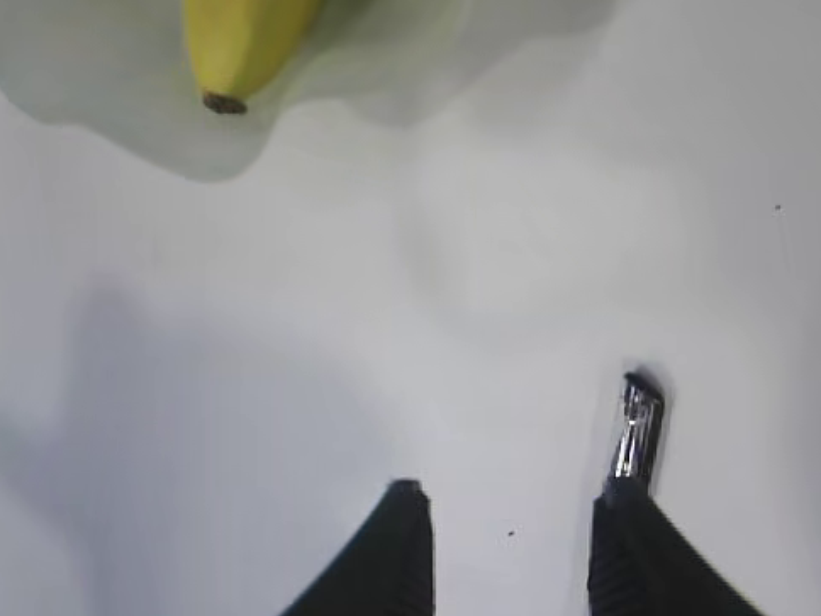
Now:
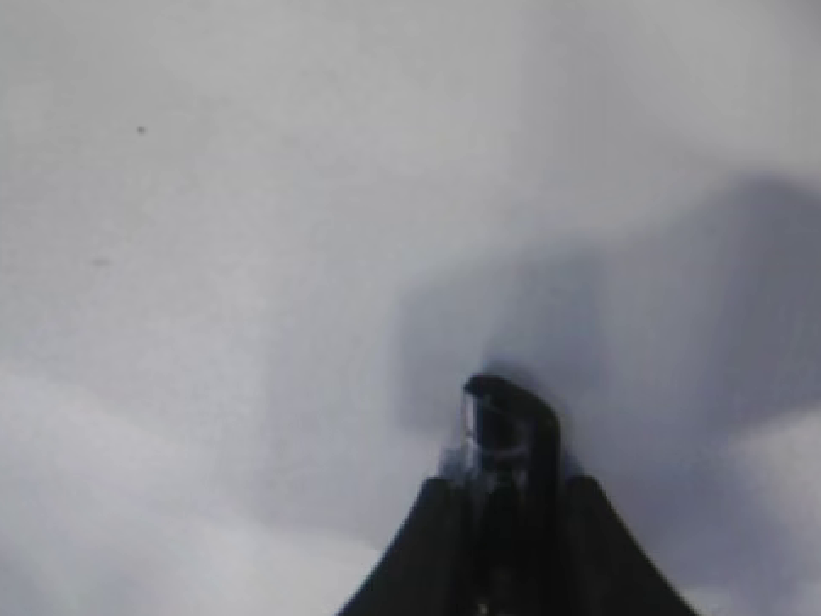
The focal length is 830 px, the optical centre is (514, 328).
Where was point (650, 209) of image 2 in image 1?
[718, 309]
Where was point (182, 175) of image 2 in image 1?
[518, 270]
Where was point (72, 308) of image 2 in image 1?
[459, 321]
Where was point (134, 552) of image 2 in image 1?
[460, 439]
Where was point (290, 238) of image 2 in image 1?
[558, 302]
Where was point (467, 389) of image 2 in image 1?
[624, 377]
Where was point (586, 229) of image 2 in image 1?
[688, 314]
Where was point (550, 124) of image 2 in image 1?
[677, 267]
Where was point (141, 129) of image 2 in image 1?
[505, 250]
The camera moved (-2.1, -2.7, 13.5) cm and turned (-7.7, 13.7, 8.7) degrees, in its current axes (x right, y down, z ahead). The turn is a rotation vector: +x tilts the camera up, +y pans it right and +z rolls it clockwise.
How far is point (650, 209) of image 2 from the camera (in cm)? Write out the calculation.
Same point in image 1: (718, 309)
Lens distortion: small
Corrected for the turn = (718, 309) rotated by (7.7, -13.7, -8.7) degrees = (504, 183)
Disparity in x = 504 - 650 = -146 px
Pixels from centre = 504 - 514 = -10 px
Depth = (focal length × move right - pixels from centre × move ahead) / disparity = (830 × (-2.1) - (-10) × 13.5) / (-146) = (-1743 - (-135)) / (-146) = -1608 / (-146) = 11.0 cm
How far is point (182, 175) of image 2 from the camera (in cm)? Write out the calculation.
Same point in image 1: (518, 270)
Lens distortion: small
Corrected for the turn = (518, 270) rotated by (7.7, -13.7, -8.7) degrees = (296, 168)
Disparity in x = 296 - 182 = 114 px
Pixels from centre = 296 - 514 = -218 px
Depth = (focal length × move right - pixels from centre × move ahead) / disparity = (830 × (-2.1) - (-218) × 13.5) / 114 = (-1743 - (-2943)) / 114 = 1200 / 114 = 10.5 cm
